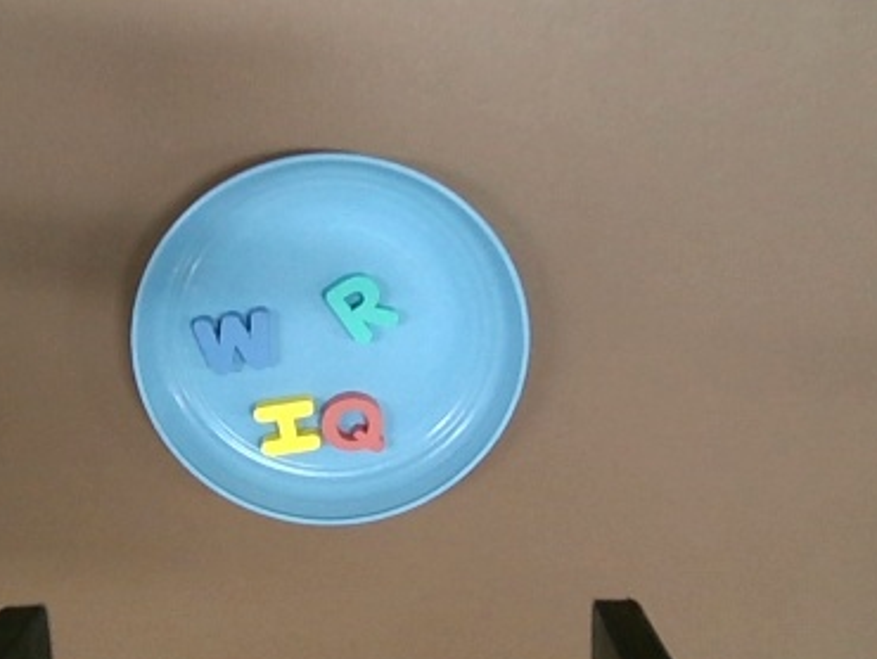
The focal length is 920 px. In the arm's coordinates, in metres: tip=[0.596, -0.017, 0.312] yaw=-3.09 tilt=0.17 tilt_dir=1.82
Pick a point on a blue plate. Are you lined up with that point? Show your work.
Blue plate: pixel (309, 216)
Spot straight below the gripper: (336, 230)
Error right in the picture: about -0.014 m
Error up in the picture: about 0.007 m
Picture right, in the arm's axes = (cos(yaw), sin(yaw)) = (cos(-3.09), sin(-3.09)) = (-0.999, -0.052)
Picture up, in the arm's axes = (-sin(yaw), cos(yaw)) = (0.052, -0.999)
Move = error right * picture right + error up * picture up = -0.014 * (-0.999, -0.052) + 0.007 * (0.052, -0.999) = (0.014, -0.006) m
Goal = tip + move = (0.596, -0.017) + (0.014, -0.006) = (0.610, -0.023) m
Length of the move = sqrt(0.014^2 + (-0.006)^2) = 0.015 m
Lined up (within 0.02 m)? 0.015 < 0.02, so yes
